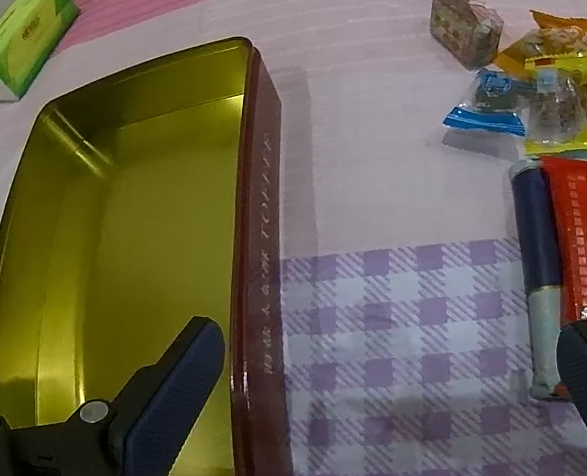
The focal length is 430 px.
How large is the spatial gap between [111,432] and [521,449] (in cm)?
16.3

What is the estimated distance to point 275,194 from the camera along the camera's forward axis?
228 millimetres

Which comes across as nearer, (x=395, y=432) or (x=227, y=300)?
(x=395, y=432)

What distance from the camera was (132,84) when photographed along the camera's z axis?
25.3cm

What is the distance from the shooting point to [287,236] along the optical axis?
0.222 metres

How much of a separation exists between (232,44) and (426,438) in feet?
0.740

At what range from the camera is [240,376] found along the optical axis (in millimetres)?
152

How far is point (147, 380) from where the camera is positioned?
3.29 inches

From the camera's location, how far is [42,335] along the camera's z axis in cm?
24.5

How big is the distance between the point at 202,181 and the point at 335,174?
0.081 metres

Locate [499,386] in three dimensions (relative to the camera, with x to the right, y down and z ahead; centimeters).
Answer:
(8.7, 6.8, 16.4)

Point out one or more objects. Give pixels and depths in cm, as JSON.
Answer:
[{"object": "gold-lined toffee tin", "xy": [121, 256], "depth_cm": 24.8}, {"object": "blue tube", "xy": [540, 256], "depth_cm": 16.1}]

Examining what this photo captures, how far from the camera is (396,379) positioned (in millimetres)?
180

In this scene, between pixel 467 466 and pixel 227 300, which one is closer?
pixel 467 466

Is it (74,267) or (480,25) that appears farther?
(74,267)

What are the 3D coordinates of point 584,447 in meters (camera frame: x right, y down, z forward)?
(0.121, 0.099, 0.141)

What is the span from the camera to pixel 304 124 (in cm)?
24.6

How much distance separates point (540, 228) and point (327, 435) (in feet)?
0.438
